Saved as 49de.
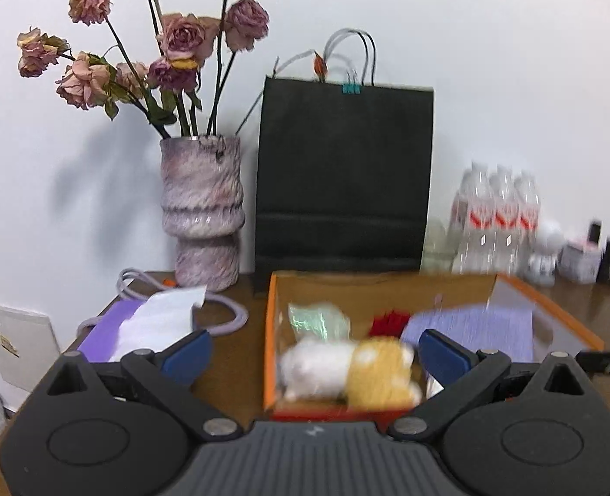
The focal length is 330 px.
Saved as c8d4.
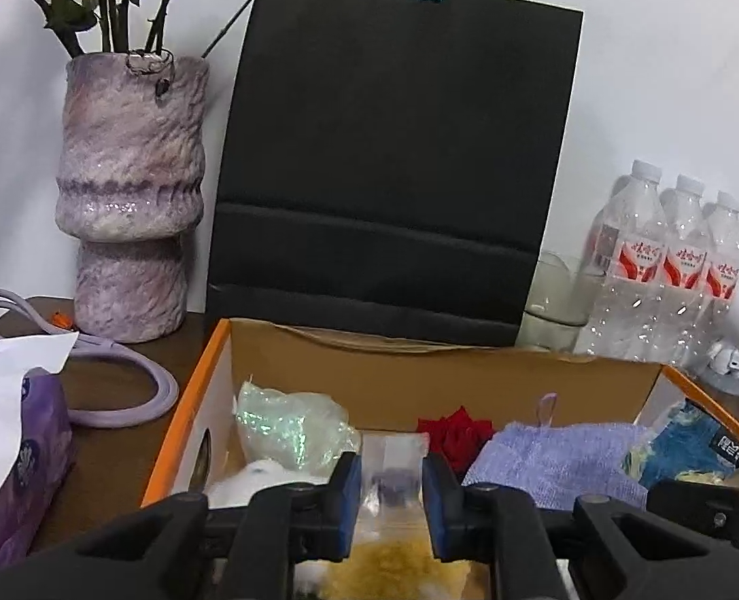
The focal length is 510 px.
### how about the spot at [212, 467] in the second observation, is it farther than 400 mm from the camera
no

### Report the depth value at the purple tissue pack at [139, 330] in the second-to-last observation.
approximately 247 mm

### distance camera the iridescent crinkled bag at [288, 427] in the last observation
approximately 244 mm

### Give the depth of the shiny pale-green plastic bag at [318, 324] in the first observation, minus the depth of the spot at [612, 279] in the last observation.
-140 mm

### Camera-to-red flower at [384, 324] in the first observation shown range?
approximately 367 mm

